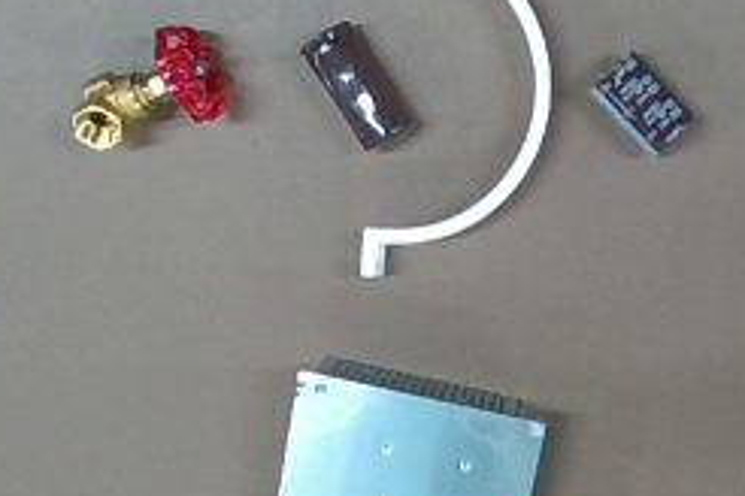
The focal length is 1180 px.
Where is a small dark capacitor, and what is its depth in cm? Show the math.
Position in the image: (358, 86)
Opposite edges: (325, 32), (396, 141)
Apparent span = √((396 − 325)² + (141 − 32)²) = 130 px
True span ≈ 6.4 cm
Distance = focal length × true span ÷ apparent span = 1180 × 6.4 ÷ 130 = 58.1 cm
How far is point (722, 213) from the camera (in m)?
0.612
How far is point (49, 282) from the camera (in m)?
0.642
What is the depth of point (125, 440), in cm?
65.6
